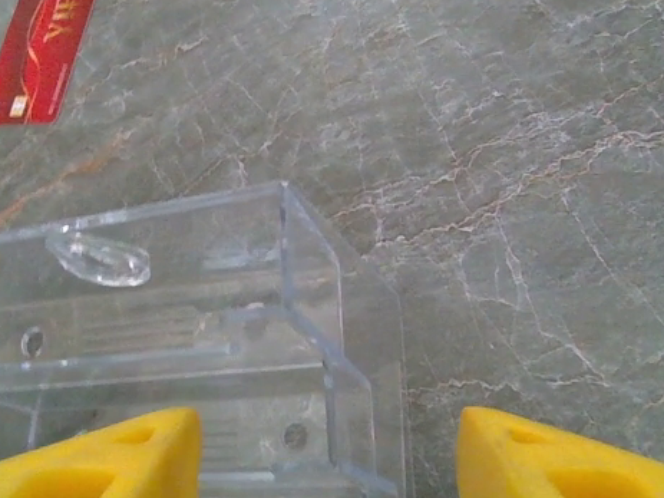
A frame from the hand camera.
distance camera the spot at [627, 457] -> 7.4 cm.
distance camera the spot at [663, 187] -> 16.9 cm.
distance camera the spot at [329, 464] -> 17.5 cm.
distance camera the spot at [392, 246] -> 19.1 cm.
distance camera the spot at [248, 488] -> 18.2 cm.
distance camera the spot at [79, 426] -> 20.8 cm.
